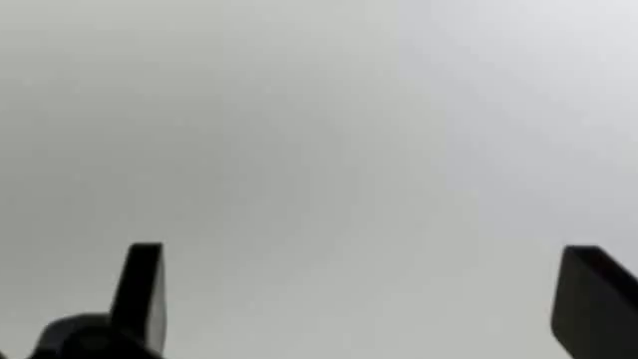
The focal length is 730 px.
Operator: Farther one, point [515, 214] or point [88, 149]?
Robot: point [515, 214]
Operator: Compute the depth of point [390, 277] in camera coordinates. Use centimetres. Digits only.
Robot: 75.7
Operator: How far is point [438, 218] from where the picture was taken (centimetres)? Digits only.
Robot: 76.3
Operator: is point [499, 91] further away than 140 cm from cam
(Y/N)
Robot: N
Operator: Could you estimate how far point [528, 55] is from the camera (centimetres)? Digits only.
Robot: 75.8
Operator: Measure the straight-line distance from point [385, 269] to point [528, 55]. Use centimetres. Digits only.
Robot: 25.6
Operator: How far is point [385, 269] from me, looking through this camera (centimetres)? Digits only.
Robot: 75.3
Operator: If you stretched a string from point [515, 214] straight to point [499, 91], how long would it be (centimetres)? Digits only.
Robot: 13.5
